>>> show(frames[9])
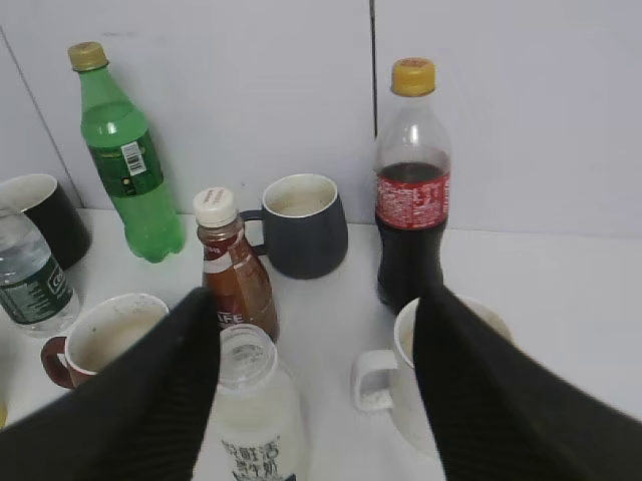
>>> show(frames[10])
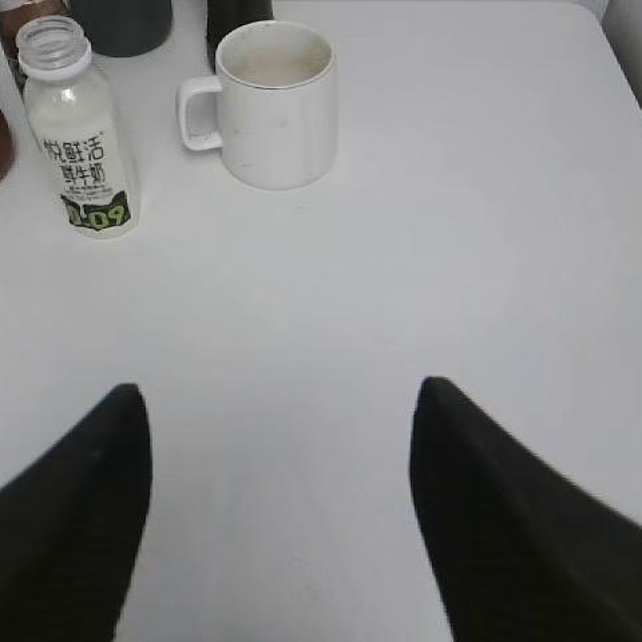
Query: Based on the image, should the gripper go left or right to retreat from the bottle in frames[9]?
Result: Right.
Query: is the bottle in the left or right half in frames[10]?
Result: Left.
